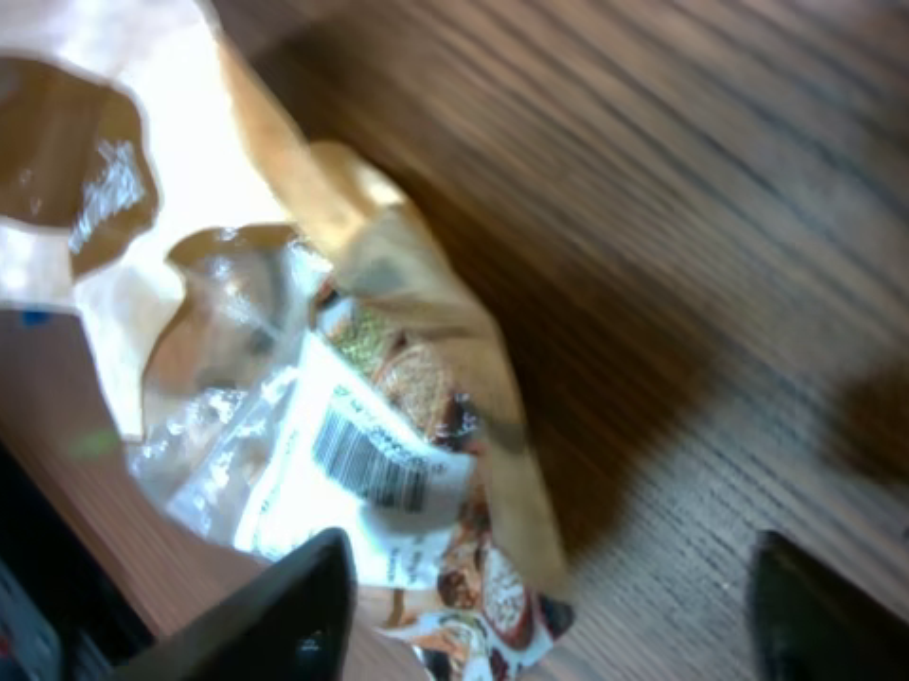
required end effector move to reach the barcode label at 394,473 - left: 2.8 cm; up: 0.0 cm; forward: 2.2 cm
